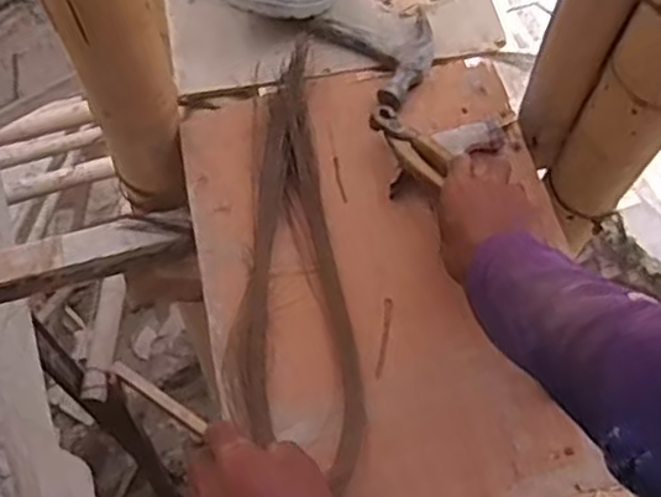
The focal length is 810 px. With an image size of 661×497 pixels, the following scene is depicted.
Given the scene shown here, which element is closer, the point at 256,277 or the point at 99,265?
the point at 256,277

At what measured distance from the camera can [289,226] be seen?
0.75 m

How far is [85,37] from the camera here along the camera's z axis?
0.65m

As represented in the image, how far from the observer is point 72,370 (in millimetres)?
2463

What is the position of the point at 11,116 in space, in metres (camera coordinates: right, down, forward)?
(-0.792, -0.327, 2.020)

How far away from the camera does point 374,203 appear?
75.8cm

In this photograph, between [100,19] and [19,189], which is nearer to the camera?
[100,19]

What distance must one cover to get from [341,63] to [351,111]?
7.1cm

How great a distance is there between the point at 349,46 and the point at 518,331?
0.42 metres

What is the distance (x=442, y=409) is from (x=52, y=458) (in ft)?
4.22

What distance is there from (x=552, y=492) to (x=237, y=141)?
1.395 ft

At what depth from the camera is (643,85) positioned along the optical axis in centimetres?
67.0

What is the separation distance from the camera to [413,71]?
31.94 inches

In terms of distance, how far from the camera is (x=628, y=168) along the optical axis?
0.78m

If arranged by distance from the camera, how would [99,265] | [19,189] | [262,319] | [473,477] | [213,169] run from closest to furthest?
[473,477], [262,319], [213,169], [99,265], [19,189]

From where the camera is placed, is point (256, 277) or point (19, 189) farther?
point (19, 189)

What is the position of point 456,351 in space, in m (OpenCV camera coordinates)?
(0.107, 0.087, 0.688)

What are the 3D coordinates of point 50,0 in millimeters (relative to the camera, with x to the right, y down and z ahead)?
(-212, -188, 615)

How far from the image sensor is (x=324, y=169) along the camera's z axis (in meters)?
0.77

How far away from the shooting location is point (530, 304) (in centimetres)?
52.2

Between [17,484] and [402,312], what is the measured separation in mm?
1075

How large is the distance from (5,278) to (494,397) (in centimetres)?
50.8

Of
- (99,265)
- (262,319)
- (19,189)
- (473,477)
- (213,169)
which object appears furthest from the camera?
(19,189)
